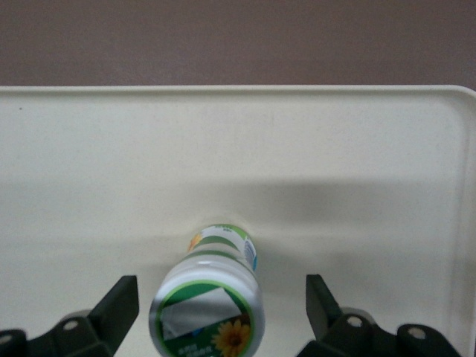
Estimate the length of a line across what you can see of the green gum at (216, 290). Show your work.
Actual span ≈ 4.9 cm
Endpoints: (158, 290), (260, 290)
Span in pixels = 260 - 158 = 102 px
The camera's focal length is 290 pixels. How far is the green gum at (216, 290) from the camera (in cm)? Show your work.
Distance from the camera = focal length × actual span / span in pixels = 290 × 4.9 / 102 = 13.9 cm
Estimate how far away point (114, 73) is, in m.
0.204
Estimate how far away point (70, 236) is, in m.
0.217
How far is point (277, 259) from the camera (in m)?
0.216
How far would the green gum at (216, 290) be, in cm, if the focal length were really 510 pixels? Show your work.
Distance from the camera = focal length × actual span / span in pixels = 510 × 4.9 / 102 = 24.5 cm
